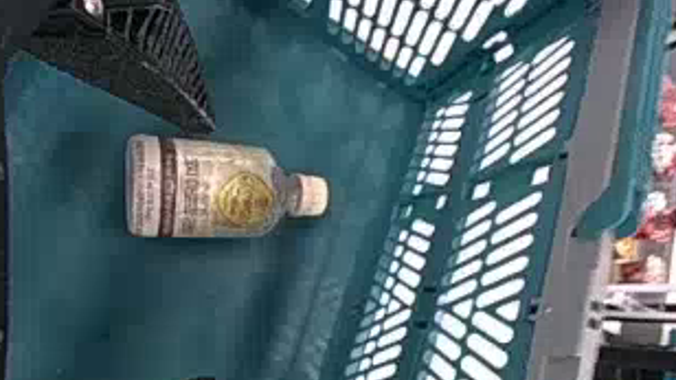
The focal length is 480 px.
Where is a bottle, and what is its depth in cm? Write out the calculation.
Location: (209, 190)
Edge pixels: (128, 186), (325, 186)
Size in pixels = 325 − 128 = 197 px
Actual size ≈ 13.2 cm
Distance = focal length × actual size / size in pixels = 480 × 13.2 / 197 = 32.2 cm
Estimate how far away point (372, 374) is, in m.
0.35
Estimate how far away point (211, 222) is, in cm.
30.7
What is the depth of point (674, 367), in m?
1.14
